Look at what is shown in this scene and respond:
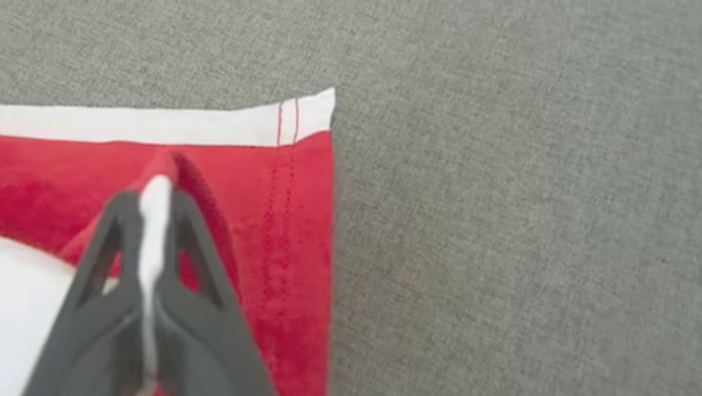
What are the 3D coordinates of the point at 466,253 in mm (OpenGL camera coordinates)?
(31, -15, -202)

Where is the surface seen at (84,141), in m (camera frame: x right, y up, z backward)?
(-0.085, 0.017, -0.199)

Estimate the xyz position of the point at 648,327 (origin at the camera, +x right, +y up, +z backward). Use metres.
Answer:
(0.075, -0.033, -0.199)

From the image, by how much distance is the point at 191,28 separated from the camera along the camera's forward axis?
0.223 metres

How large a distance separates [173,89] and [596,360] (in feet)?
0.473

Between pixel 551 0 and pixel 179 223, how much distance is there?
7.36 inches

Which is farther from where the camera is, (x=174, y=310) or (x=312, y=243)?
(x=312, y=243)

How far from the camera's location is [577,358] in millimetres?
195

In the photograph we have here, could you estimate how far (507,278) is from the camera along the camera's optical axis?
7.88 inches

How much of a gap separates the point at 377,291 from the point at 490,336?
0.101ft

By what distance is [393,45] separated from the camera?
0.740 ft

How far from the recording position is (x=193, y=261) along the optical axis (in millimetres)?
90

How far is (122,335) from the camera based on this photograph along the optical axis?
0.073 metres

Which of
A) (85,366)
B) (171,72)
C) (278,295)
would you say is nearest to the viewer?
(85,366)

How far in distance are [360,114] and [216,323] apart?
14.4cm

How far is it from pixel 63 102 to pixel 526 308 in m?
0.155

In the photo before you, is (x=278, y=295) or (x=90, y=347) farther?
(x=278, y=295)

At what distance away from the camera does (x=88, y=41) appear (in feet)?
0.715

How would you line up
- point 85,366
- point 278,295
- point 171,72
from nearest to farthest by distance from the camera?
1. point 85,366
2. point 278,295
3. point 171,72

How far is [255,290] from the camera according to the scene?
7.26 inches

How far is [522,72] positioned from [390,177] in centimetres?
5.6

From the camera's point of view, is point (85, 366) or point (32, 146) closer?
point (85, 366)

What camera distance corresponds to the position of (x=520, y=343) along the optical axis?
0.639ft
